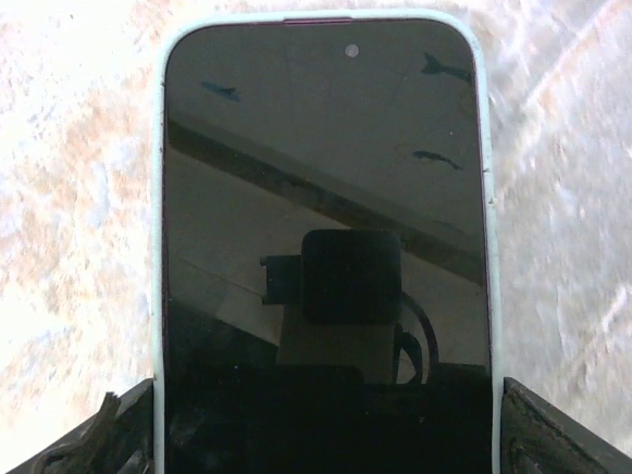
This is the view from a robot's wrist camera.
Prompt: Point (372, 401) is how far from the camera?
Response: 88 millimeters from the camera.

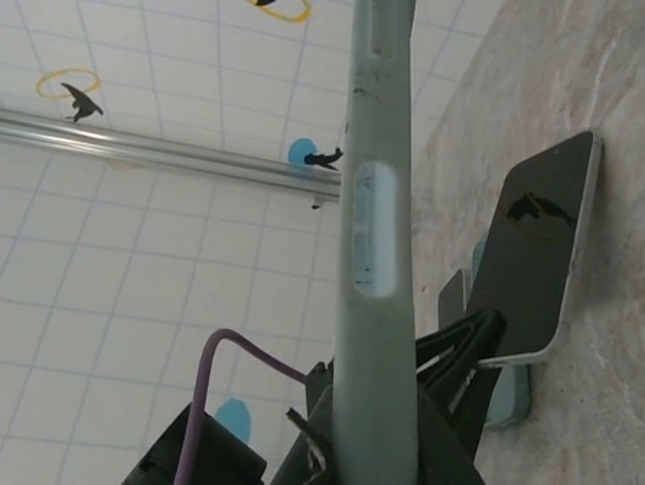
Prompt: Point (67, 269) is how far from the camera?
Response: 783 millimeters from the camera.

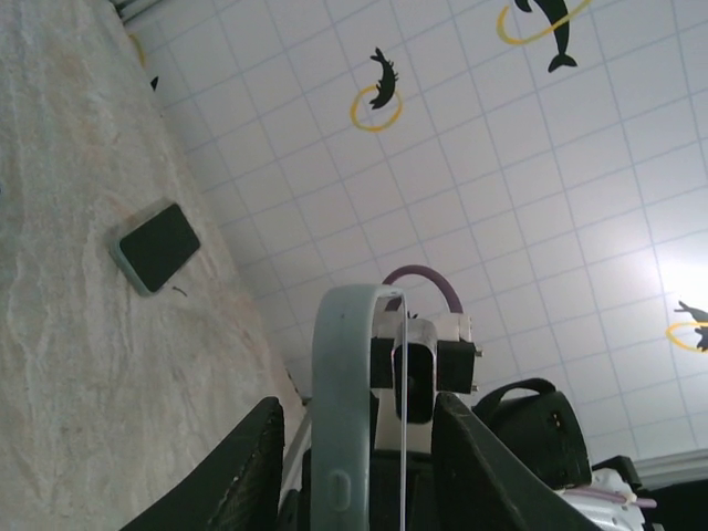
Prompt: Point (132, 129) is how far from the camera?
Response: 566 millimeters from the camera.

